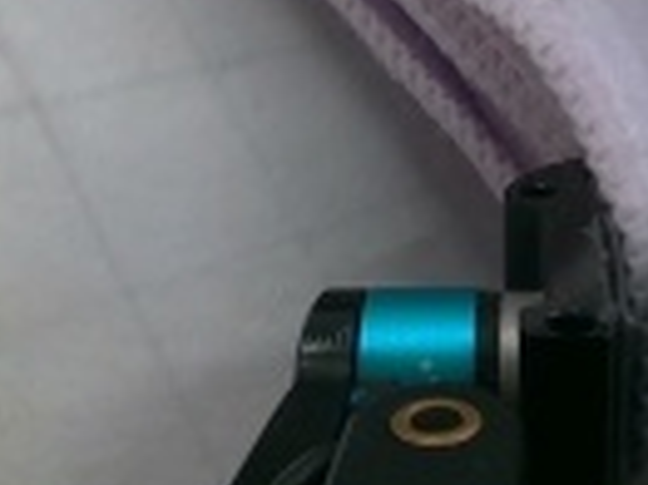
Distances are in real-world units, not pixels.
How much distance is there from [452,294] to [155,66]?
57mm

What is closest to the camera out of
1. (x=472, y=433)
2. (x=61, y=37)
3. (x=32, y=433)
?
(x=472, y=433)

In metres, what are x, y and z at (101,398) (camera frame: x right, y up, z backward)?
(-0.020, -0.014, -0.105)

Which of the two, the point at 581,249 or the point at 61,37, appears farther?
the point at 61,37

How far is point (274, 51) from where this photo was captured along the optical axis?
132 millimetres

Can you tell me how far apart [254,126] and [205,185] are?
10 mm

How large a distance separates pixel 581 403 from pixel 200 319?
0.159ft

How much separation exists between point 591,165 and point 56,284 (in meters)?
0.052

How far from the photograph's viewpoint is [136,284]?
0.368 feet

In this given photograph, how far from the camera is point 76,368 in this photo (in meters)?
0.106

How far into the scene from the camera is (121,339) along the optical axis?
0.357 ft

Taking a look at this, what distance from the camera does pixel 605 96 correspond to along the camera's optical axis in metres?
0.094

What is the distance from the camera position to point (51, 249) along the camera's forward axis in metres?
0.111

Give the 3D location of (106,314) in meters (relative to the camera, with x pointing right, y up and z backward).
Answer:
(-0.020, -0.007, -0.110)

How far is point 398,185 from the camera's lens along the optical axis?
0.121m

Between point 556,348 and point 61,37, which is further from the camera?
point 61,37

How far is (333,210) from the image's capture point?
12.3cm

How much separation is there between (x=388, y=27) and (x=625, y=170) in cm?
3.6

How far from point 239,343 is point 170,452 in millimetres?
13

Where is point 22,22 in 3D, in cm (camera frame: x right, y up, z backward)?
(-3.2, 2.4, -12.3)

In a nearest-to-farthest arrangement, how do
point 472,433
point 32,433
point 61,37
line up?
1. point 472,433
2. point 32,433
3. point 61,37

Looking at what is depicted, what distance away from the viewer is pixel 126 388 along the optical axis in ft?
0.349
